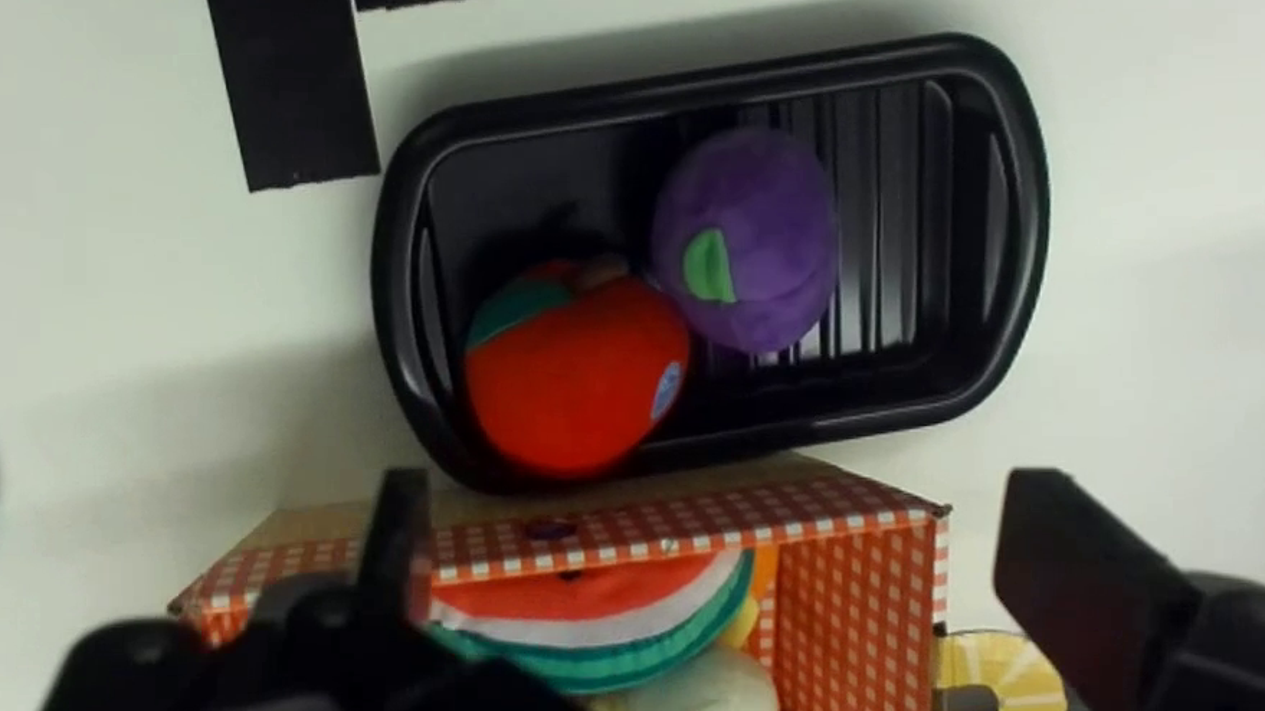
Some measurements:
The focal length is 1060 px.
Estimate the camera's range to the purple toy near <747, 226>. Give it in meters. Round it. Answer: The depth is 0.35m.
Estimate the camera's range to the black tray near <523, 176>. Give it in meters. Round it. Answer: The depth is 0.41m.
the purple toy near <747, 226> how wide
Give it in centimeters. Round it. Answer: 6cm or so.
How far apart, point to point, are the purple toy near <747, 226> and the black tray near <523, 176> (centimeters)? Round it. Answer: approx 10cm
